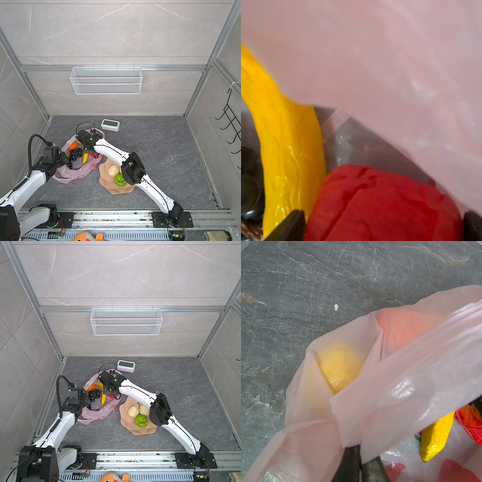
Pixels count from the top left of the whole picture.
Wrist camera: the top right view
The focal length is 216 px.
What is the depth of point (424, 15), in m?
0.134
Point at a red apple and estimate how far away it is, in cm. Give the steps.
Pixel: (380, 230)
Opposite edges: (306, 227), (462, 227)
Size in pixels = 462 - 306 = 156 px
True size ≈ 5.8 cm
Distance from the camera = focal length × true size / size in pixels = 216 × 5.8 / 156 = 8.0 cm
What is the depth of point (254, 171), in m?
0.134
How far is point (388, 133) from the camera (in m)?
0.136
